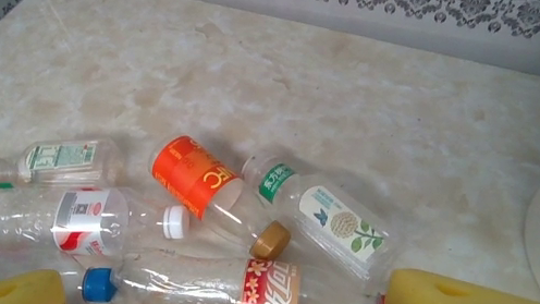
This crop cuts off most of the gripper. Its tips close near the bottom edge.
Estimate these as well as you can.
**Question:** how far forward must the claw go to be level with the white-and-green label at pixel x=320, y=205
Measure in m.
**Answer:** About 0.243 m

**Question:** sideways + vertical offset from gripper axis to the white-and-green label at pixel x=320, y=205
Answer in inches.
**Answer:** Right 3.4 in, down 6.0 in

